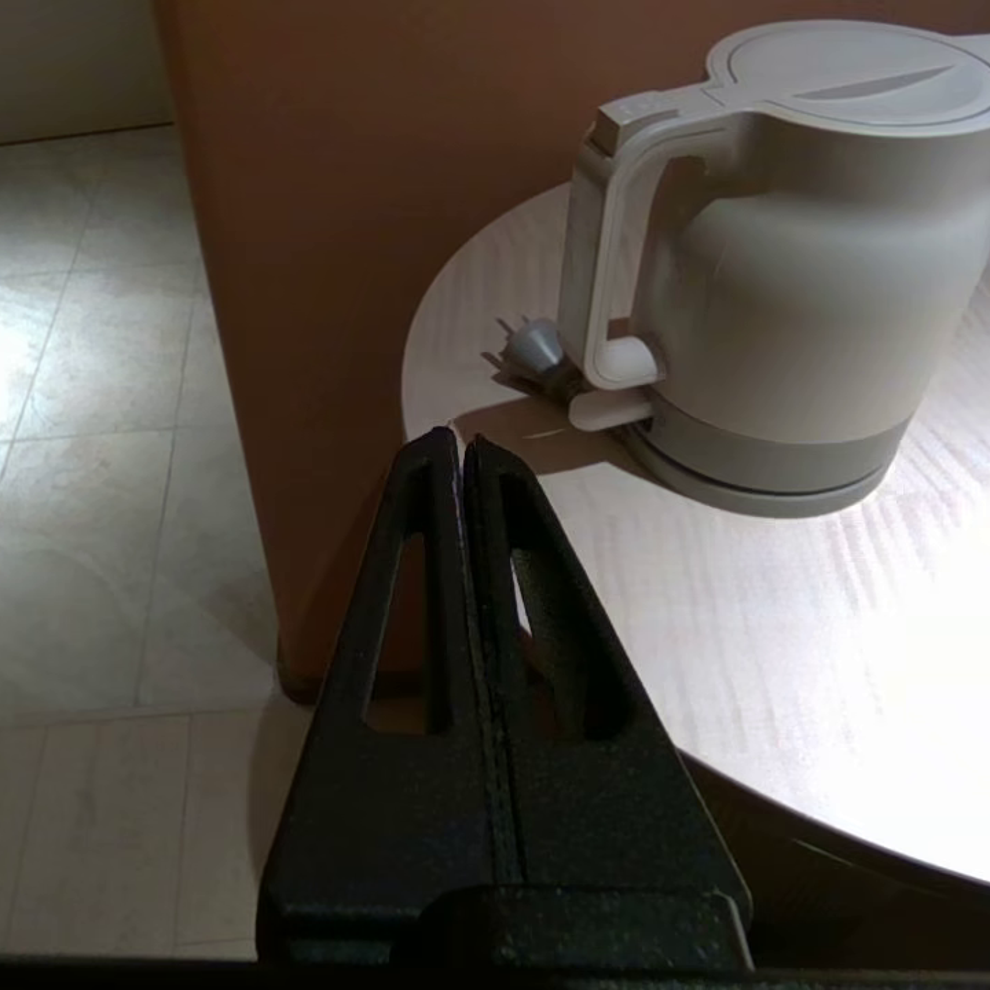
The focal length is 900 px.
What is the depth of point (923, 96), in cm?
34.0
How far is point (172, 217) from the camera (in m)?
2.177
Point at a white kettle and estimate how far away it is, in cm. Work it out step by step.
Position in the image: (814, 249)
Endpoints: (573, 184), (967, 301)
Span in the image = √((967 − 573)² + (301 − 184)²) = 411 px
Real span ≈ 16.9 cm
Distance from the camera = focal length × real span ÷ span in the image = 900 × 16.9 ÷ 411 = 37.0 cm
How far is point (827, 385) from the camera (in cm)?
36.8
